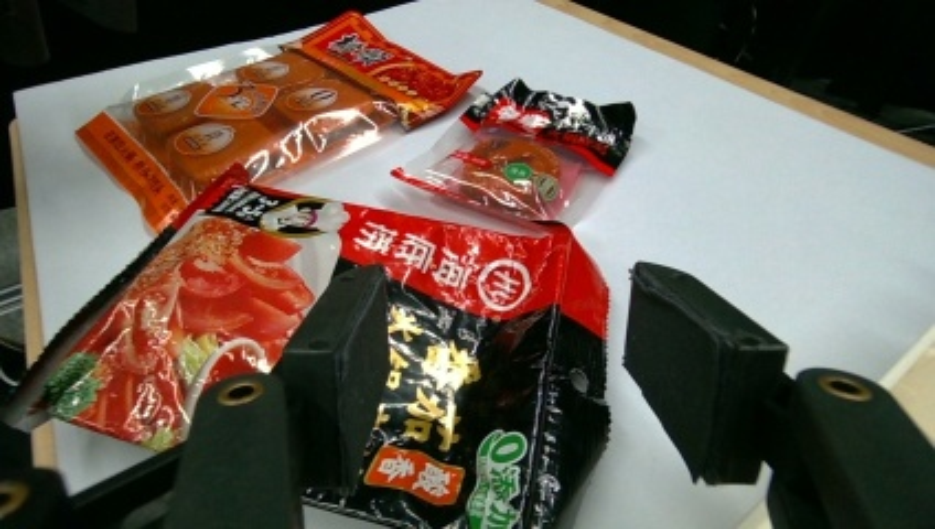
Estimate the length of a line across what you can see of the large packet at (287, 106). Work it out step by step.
True span ≈ 25.6 cm
Opposite edges: (115, 176), (415, 55)
Span in the image = √((415 - 115)² + (176 - 55)²) = 323 px
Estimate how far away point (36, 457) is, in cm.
19.3
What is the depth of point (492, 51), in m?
0.454
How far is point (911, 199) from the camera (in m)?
0.300
